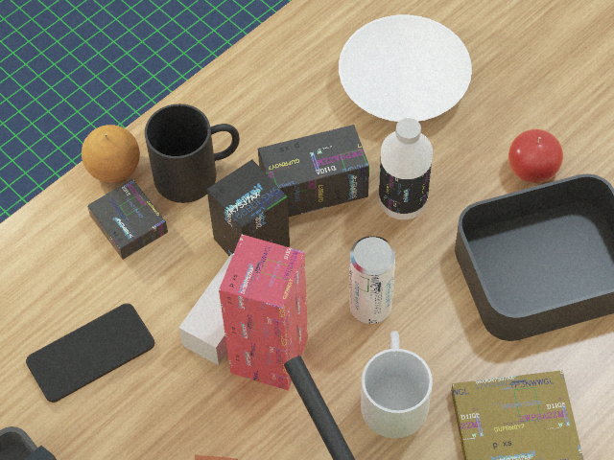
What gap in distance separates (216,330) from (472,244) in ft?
1.154

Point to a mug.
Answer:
[180,139]

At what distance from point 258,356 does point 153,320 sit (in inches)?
6.93

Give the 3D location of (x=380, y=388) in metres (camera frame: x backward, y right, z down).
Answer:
(-1.766, 0.088, 0.191)

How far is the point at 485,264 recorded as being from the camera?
185.1 cm

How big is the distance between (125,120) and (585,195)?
4.346 feet

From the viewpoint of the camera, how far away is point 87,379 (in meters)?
1.773

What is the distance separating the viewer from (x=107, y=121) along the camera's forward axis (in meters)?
2.975

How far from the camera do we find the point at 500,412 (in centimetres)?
173.0

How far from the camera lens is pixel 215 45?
3.068 metres

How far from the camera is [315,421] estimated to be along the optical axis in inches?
63.55

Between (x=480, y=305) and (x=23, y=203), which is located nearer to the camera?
(x=480, y=305)

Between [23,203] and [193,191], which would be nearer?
[193,191]

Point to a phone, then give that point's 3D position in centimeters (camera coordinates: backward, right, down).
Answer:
(89, 352), at (-179.2, -26.6, 14.9)

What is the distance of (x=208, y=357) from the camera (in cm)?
178.7

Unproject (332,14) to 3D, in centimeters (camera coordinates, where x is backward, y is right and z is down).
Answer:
(-206.1, 3.6, -30.3)

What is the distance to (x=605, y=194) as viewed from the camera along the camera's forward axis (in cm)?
185.2

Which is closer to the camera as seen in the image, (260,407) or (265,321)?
(265,321)

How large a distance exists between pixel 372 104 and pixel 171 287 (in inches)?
14.72
